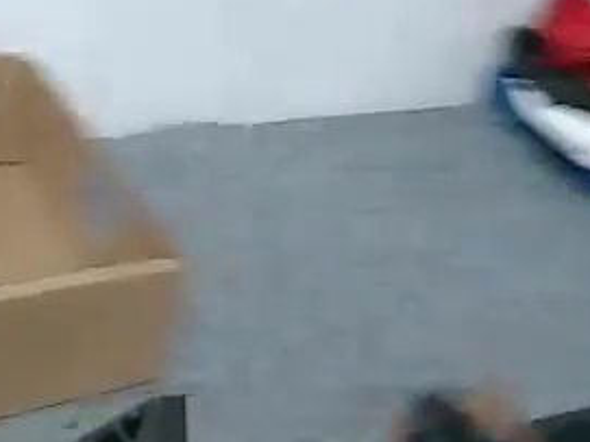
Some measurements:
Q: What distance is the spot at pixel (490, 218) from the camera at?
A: 0.632 m.
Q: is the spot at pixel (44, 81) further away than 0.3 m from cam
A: Yes.
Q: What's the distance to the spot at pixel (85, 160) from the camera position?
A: 0.483 m.
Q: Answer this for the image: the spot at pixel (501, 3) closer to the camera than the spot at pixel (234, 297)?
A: No.
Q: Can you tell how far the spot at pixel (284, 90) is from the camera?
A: 0.665 m.
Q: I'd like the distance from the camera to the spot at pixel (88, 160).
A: 0.480 m.
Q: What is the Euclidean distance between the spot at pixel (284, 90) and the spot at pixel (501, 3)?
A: 0.184 m.
